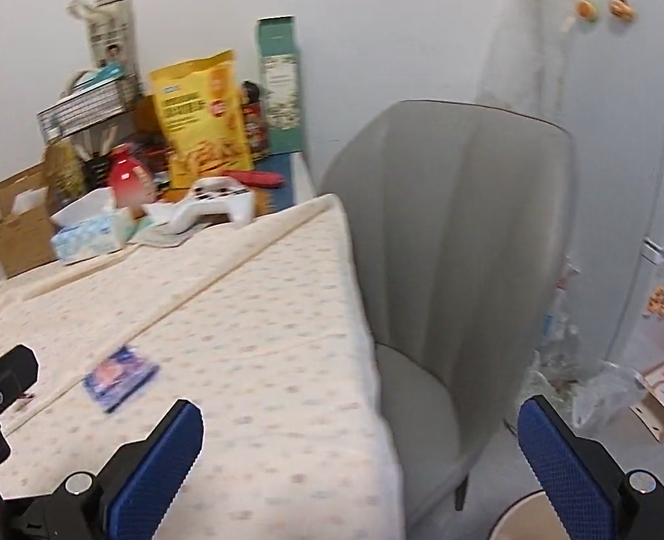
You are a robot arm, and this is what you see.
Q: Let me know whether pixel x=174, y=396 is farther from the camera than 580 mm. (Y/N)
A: N
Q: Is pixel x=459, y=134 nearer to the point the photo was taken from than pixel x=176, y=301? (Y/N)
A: N
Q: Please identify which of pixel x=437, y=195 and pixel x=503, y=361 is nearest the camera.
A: pixel x=503, y=361
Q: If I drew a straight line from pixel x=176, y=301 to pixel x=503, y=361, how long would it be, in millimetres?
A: 416
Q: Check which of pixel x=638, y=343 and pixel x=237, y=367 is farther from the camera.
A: pixel x=638, y=343
